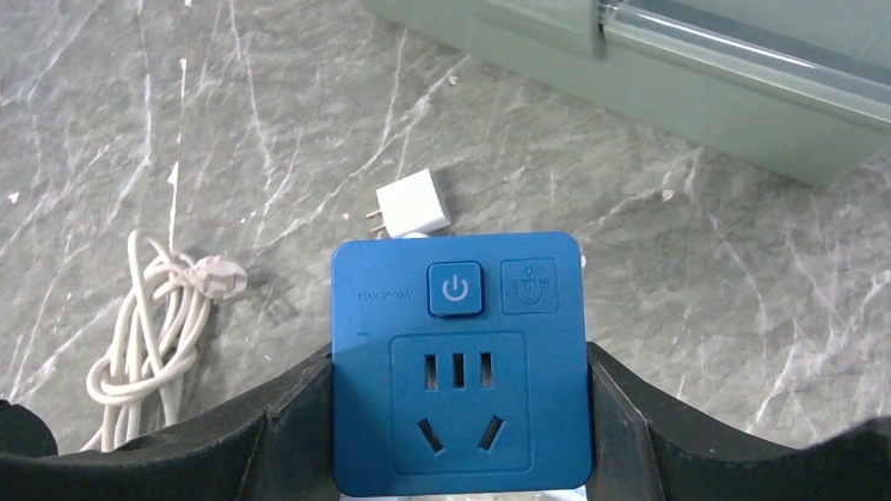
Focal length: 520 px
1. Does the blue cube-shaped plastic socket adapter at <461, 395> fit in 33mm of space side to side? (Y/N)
N
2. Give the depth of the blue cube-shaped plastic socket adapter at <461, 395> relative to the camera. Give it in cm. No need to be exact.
Around 11cm
